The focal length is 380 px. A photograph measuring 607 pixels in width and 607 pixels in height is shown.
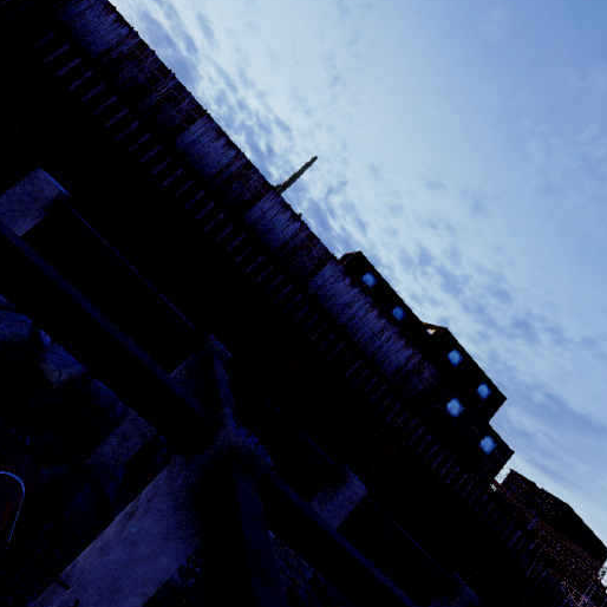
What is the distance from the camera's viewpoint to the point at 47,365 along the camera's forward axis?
8.39m

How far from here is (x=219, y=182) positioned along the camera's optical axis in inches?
597

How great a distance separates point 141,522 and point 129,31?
55.5 feet

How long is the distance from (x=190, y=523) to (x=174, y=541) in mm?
211

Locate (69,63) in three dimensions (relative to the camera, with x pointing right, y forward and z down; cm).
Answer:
(-741, 1128, -761)

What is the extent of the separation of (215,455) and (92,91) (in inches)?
500

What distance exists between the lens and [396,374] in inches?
712

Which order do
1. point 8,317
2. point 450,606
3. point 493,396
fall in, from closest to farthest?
point 8,317 < point 450,606 < point 493,396

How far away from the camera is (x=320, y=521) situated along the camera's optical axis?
449cm

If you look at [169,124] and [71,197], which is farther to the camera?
[169,124]

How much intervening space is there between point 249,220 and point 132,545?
13.3m

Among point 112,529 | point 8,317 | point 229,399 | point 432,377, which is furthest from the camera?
point 432,377

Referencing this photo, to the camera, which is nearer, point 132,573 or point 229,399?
point 132,573

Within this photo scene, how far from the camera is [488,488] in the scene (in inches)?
670

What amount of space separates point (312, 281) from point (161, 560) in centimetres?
1337

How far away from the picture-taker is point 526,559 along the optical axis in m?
23.2

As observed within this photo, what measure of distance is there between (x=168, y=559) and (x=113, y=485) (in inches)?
247

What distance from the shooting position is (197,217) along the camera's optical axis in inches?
501

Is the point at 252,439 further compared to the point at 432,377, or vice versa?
the point at 432,377

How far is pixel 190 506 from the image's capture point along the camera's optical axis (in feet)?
12.5

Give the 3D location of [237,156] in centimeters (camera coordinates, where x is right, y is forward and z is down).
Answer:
(-274, 1526, -617)

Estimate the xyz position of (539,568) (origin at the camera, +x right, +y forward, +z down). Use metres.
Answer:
(13.73, 23.53, 15.33)

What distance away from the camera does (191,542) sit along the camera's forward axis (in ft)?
12.6
